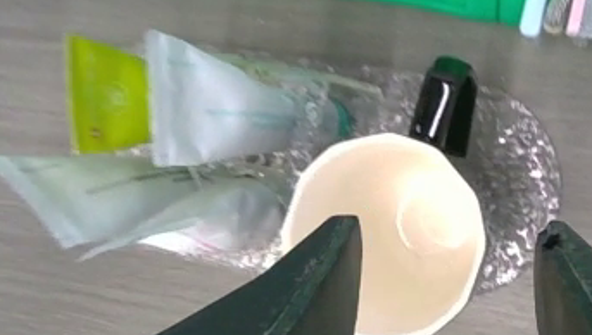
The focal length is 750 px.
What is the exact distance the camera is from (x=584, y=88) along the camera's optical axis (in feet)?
1.213

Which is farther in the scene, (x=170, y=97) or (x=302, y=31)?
(x=302, y=31)

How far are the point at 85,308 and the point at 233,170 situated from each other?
0.645ft

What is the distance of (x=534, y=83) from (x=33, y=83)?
12.38 inches

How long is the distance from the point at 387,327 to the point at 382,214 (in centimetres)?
4.6

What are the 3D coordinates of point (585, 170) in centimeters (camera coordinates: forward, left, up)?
(37.0, -15.1, -0.2)

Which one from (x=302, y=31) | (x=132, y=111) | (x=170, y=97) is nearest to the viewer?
(x=170, y=97)

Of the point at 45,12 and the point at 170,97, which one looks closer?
the point at 170,97

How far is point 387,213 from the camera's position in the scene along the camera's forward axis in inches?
12.21

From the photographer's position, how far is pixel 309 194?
311 mm

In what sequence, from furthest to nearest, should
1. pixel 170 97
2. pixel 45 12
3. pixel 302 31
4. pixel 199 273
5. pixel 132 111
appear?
pixel 45 12
pixel 199 273
pixel 302 31
pixel 132 111
pixel 170 97

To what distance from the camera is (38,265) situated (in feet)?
1.677

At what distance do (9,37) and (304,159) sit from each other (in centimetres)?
26.5

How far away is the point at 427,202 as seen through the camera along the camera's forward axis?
301mm

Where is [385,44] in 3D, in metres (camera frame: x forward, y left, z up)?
(0.415, -0.051, 0.069)

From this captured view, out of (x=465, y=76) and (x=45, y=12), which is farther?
(x=45, y=12)

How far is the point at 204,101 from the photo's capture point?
0.983ft

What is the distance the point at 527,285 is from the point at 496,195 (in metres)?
0.051

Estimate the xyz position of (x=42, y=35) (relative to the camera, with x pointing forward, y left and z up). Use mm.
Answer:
(508, 154, 83)

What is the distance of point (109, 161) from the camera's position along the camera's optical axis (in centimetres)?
33.7

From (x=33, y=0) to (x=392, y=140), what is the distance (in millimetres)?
309

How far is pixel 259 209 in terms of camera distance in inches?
13.30

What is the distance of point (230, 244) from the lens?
1.064ft
